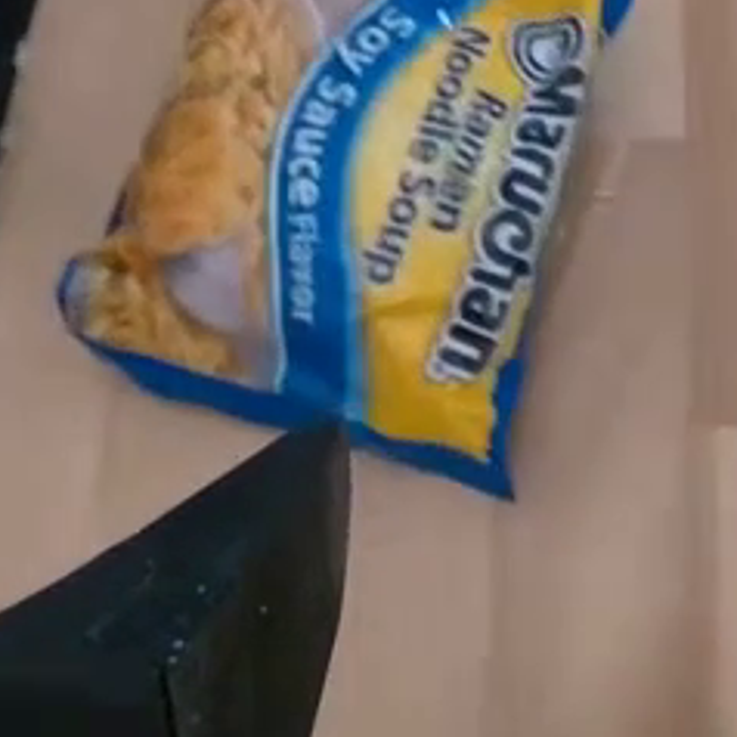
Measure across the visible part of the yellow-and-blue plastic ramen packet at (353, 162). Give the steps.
Real size ≈ 9.5 cm
Edges: (158, 113), (551, 212)
Size in pixels = √((551 - 158)² + (212 - 113)²) = 405 px
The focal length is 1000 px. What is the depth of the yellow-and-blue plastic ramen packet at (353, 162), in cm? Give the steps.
Distance = focal length · real size / size in pixels = 1000 · 9.5 / 405 = 23.5 cm
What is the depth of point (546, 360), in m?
0.243
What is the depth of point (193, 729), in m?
0.061
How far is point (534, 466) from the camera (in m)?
0.233
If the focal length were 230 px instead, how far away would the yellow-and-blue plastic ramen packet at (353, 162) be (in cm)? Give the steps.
Distance = focal length · real size / size in pixels = 230 · 9.5 / 405 = 5.4 cm
